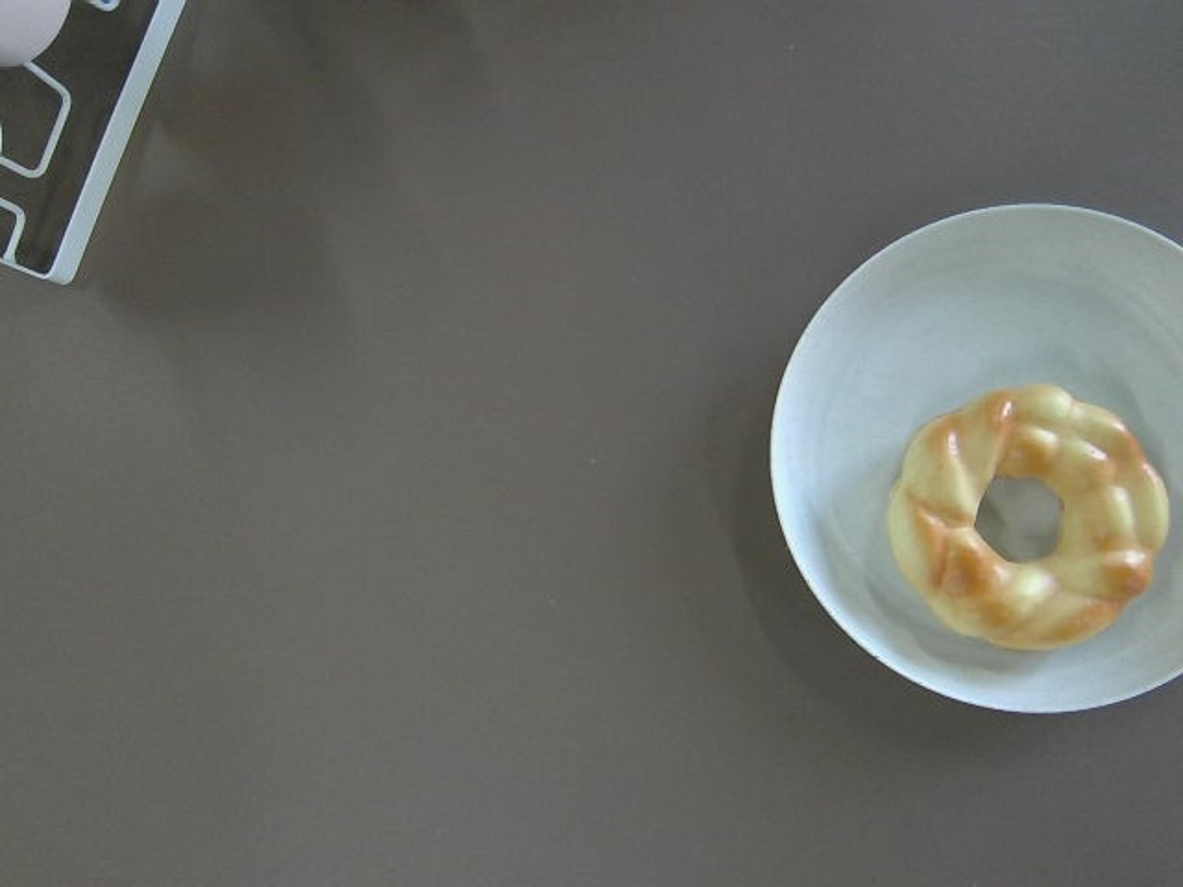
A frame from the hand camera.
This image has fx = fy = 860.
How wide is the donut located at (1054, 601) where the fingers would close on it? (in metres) 0.10 m
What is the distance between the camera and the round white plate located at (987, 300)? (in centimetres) 35 cm
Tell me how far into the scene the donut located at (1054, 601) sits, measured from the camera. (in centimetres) 32 cm
